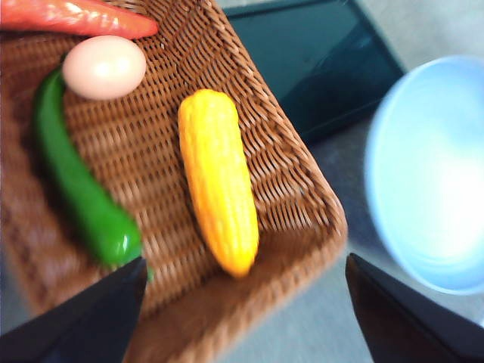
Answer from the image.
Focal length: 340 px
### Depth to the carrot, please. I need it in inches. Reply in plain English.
It's about 9.9 in away.

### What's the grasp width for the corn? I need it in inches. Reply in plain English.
Something like 1.7 in.

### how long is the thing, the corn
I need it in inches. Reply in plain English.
My estimate is 5.5 in.

